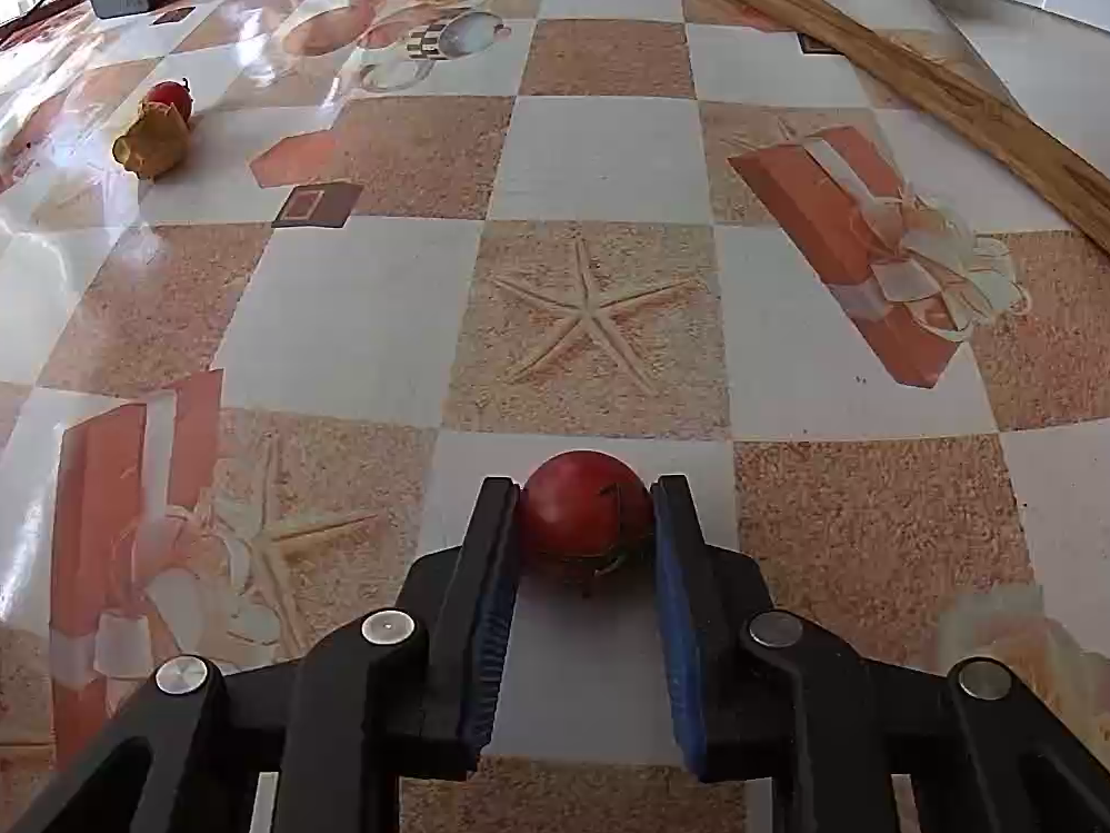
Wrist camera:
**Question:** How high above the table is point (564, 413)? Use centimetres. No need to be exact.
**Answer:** 0 centimetres

